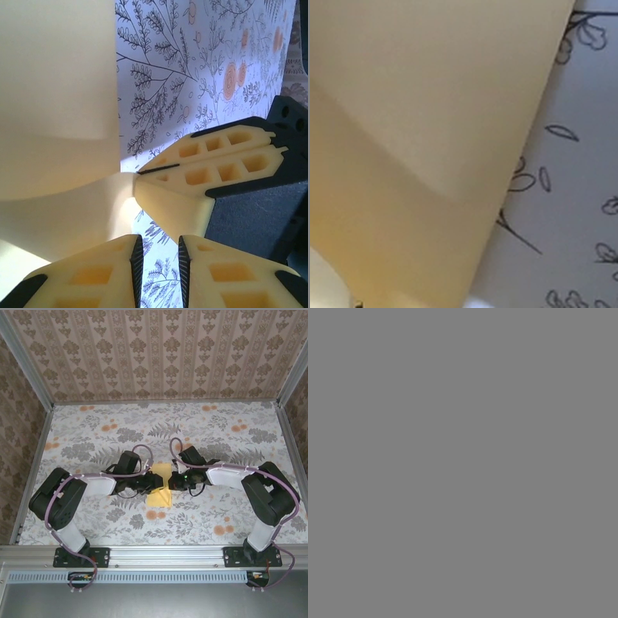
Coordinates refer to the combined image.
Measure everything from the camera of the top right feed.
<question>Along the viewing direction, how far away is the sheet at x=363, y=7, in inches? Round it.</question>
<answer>4 in.</answer>
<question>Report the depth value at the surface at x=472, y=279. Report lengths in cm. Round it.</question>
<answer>11 cm.</answer>
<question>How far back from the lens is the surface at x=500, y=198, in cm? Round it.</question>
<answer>10 cm.</answer>
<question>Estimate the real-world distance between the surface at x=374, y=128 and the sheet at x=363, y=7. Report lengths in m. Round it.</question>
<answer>0.02 m.</answer>
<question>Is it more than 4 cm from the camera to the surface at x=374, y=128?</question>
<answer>Yes.</answer>
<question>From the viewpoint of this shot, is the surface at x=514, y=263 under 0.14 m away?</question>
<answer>Yes.</answer>
